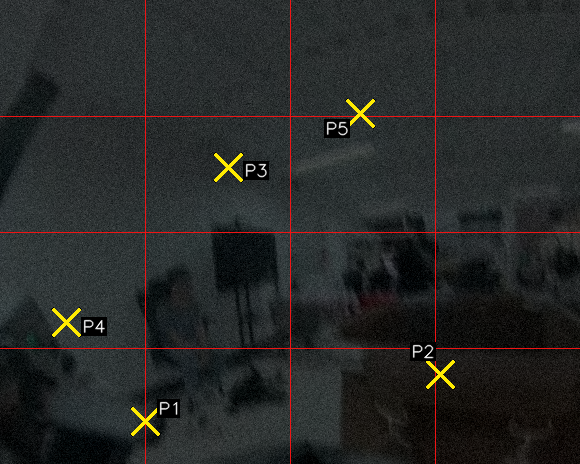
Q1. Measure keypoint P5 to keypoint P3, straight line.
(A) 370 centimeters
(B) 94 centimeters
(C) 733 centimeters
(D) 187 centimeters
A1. (D) 187 centimeters

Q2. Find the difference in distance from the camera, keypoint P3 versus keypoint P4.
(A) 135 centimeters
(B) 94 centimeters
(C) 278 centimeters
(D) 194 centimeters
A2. (D) 194 centimeters

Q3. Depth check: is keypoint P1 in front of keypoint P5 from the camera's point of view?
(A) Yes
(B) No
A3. (A) Yes

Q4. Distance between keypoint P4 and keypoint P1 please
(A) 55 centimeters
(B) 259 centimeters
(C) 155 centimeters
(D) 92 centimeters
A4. (B) 259 centimeters

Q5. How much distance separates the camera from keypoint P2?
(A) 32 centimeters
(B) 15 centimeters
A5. (B) 15 centimeters

